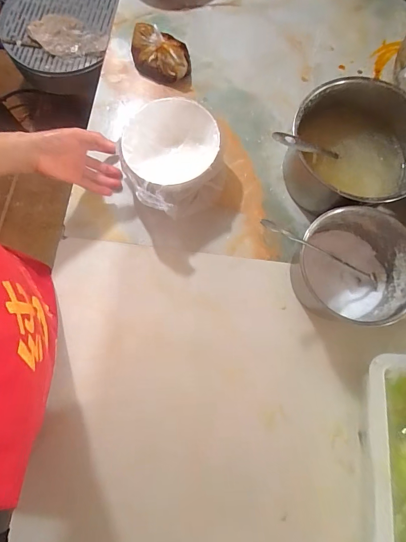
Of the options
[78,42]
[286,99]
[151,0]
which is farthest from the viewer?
[78,42]

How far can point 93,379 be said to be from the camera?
0.54m

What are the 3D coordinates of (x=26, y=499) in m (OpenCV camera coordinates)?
(-0.239, 0.301, 0.510)

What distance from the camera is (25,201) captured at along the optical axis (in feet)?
4.81

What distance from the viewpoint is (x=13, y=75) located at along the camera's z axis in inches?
64.95

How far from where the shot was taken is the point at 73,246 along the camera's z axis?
586 mm

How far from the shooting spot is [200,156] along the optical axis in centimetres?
54.4

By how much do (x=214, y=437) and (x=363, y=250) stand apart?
369mm

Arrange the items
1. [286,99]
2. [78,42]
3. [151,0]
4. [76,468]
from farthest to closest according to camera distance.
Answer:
1. [78,42]
2. [151,0]
3. [286,99]
4. [76,468]

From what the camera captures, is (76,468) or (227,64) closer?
(76,468)

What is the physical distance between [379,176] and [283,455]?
1.473 ft

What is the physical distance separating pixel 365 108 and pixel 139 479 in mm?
656

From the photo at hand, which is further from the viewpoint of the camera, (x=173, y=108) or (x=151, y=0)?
(x=151, y=0)

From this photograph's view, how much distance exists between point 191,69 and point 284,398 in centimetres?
61.2

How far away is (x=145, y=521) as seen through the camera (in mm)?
541

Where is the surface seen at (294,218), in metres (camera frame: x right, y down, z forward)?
(0.155, -0.094, 0.595)

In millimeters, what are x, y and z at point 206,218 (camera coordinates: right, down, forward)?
(5, -94, 587)

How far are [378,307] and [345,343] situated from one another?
0.10 m

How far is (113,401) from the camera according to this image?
547 mm

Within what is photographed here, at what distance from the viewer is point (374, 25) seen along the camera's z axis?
2.240 ft

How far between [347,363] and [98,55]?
1.20 metres

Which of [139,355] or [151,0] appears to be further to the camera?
[151,0]

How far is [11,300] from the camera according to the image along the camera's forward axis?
0.29 m
